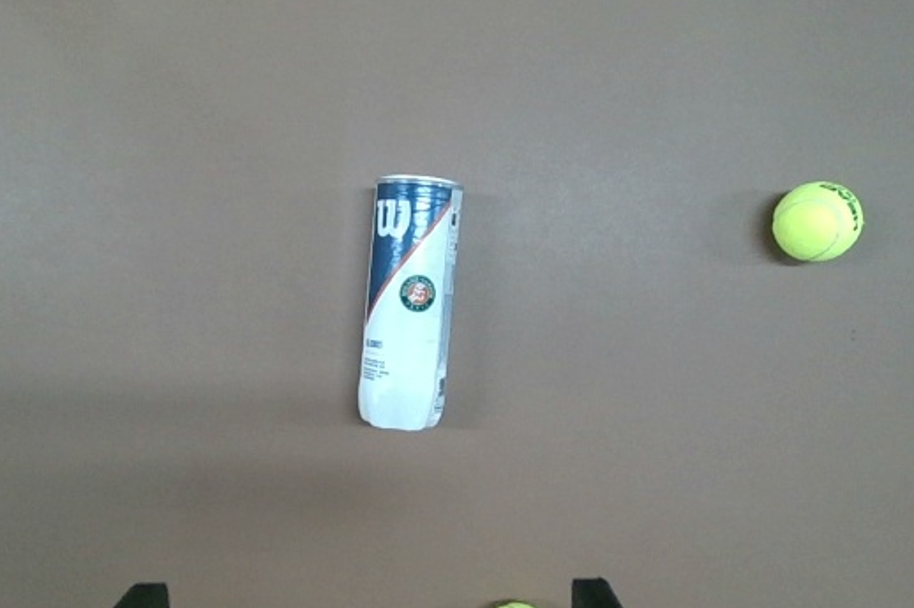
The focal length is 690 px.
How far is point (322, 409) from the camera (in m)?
0.64
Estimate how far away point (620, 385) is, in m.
0.63
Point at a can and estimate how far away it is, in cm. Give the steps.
Pixel: (403, 379)
Opposite edges: (399, 429), (420, 176)
Size in the image = √((420 − 399)² + (429 − 176)²) = 254 px
Physical size ≈ 20.9 cm
Distance from the camera = focal length × physical size / size in the image = 690 × 20.9 / 254 = 56.8 cm
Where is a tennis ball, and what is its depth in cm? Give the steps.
Pixel: (819, 217)
Opposite edges: (818, 182), (818, 259)
Size in the image = 259 − 182 = 77 px
Physical size ≈ 6.4 cm
Distance from the camera = focal length × physical size / size in the image = 690 × 6.4 / 77 = 57.4 cm
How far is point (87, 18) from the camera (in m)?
0.62
